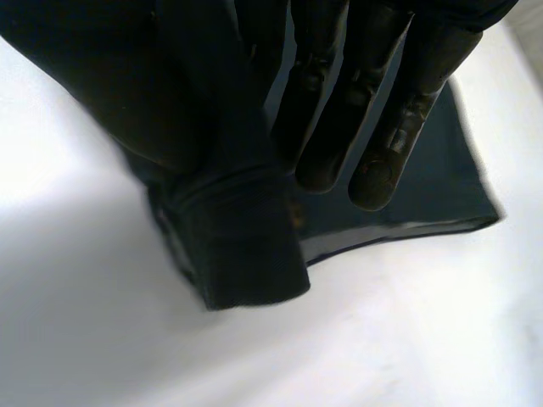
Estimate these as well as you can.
The nearer to the camera, of point [436, 326] and point [70, 207], is point [70, 207].
As the crow flies, point [14, 313] to point [436, 326] is 28 centimeters.
Seen from the camera, point [63, 113] lies at a depth of 18 centimeters.
Out of point [496, 256] and point [426, 247], closest to the camera is point [426, 247].
